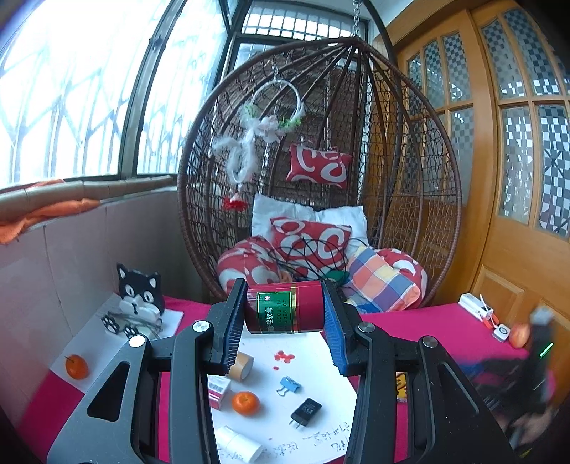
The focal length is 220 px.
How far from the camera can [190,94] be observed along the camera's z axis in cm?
112.8

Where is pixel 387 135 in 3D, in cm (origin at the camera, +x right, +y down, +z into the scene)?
(59.3, -55.2, 105.0)

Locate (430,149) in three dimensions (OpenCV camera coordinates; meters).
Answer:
(0.681, -0.386, 0.786)

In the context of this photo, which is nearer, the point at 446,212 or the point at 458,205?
the point at 458,205

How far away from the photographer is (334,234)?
1.00 metres

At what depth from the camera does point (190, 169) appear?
54.2 cm

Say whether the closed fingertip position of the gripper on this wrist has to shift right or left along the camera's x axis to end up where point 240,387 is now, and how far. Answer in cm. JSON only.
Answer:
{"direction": "left", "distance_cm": 7.0}

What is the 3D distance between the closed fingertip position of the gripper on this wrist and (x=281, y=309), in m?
0.03

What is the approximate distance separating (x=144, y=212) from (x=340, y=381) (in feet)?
2.24

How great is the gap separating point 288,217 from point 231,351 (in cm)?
97.1

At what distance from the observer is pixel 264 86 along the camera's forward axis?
0.65m

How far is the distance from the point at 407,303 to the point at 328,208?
697 mm

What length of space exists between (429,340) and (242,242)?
0.77 metres

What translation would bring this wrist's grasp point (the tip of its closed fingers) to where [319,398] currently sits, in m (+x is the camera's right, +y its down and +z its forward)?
(0.064, 0.245, 0.161)

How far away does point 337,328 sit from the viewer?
7.8 cm

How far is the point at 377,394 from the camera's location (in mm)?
45

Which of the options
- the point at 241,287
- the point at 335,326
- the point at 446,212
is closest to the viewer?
the point at 335,326

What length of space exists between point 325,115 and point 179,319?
50.71 inches

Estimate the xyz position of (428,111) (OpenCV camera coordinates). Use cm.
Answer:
(55.1, -45.9, 59.2)

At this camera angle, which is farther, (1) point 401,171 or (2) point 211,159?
(1) point 401,171

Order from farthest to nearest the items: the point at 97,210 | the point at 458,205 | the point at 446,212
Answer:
the point at 446,212 → the point at 458,205 → the point at 97,210

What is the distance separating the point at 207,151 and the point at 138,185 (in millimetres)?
250

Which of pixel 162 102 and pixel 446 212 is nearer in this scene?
pixel 446 212

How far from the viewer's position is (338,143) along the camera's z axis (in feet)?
3.57

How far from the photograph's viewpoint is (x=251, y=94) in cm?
66.4

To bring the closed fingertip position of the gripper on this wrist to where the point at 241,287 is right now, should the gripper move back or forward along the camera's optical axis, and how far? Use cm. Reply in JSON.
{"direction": "back", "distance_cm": 2.3}

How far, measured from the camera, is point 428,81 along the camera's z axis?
0.81 meters
